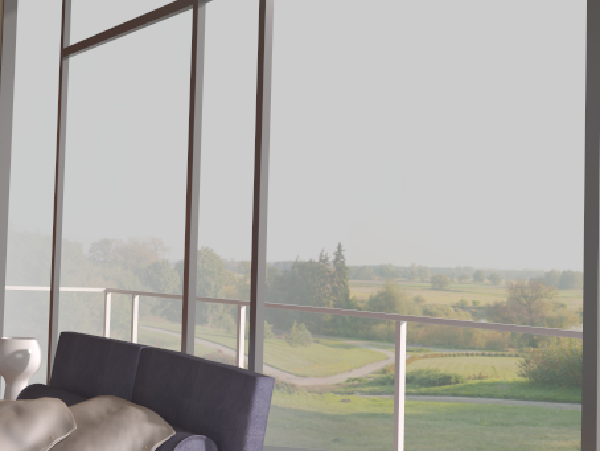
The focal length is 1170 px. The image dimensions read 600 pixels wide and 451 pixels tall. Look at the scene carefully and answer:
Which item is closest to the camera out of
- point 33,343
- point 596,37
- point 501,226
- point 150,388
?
point 596,37

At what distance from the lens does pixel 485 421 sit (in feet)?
76.4

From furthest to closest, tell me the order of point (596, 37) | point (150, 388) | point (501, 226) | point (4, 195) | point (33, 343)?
point (501, 226) > point (4, 195) > point (33, 343) > point (150, 388) > point (596, 37)

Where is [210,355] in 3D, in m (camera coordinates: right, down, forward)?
(-1.83, 2.65, 24.05)

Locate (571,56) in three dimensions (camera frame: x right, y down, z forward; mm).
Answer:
(5208, -3283, 23358)

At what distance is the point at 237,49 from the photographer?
24224 millimetres

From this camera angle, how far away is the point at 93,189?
24.5 metres

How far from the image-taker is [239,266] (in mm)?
24032

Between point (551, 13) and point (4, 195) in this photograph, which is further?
point (551, 13)

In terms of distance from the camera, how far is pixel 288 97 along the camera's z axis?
24044 mm

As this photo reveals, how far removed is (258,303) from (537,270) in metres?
19.4

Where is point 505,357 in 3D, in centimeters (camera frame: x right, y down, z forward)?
(391, 253, 2330)

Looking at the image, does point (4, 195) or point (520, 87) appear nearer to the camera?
point (4, 195)

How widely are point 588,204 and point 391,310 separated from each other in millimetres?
20720

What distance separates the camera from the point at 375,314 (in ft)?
16.5

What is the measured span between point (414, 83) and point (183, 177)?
5061 millimetres

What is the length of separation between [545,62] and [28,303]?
11628 mm

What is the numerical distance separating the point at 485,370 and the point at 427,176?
155 inches

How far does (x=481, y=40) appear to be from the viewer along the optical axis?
929 inches

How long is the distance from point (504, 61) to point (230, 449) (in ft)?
68.2

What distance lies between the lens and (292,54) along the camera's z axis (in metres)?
24.1

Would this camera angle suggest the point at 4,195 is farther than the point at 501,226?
No

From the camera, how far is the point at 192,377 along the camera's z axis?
12.6 ft
